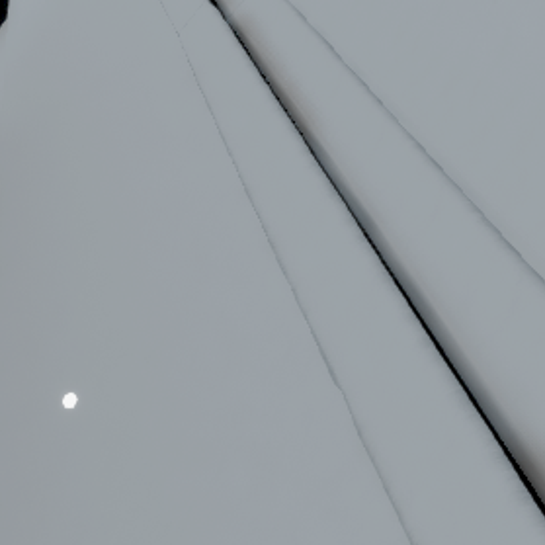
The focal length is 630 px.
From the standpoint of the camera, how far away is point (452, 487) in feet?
6.03

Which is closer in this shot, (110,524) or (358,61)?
(110,524)

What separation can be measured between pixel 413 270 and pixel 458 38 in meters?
1.41

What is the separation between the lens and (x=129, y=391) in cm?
322

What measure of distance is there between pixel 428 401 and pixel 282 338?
81cm

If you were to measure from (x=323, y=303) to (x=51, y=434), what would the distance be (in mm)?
1919

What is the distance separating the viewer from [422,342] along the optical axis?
87.5 inches

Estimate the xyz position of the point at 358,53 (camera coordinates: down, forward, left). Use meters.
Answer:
(-1.22, 4.03, -0.47)

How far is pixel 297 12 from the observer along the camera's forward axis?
4651 millimetres

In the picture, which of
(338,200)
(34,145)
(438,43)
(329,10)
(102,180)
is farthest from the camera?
(34,145)

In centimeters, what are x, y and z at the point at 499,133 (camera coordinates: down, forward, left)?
(-56, 297, -96)

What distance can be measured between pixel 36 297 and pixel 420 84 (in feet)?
9.68

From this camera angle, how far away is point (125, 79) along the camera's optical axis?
5677 millimetres

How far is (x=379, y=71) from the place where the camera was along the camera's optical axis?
3.81m

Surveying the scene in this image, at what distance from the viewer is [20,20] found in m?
10.2

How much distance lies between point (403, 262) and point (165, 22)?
3.83 m

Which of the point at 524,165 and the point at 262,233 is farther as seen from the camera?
the point at 262,233

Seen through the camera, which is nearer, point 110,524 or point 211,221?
point 110,524

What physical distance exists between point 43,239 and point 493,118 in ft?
11.5

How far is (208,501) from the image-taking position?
96.3 inches

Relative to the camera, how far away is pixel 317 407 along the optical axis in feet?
7.76

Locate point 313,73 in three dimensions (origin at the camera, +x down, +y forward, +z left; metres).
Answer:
(-1.13, 4.07, -0.22)

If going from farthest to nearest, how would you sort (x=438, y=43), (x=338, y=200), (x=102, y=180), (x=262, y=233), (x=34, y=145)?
(x=34, y=145)
(x=102, y=180)
(x=438, y=43)
(x=262, y=233)
(x=338, y=200)
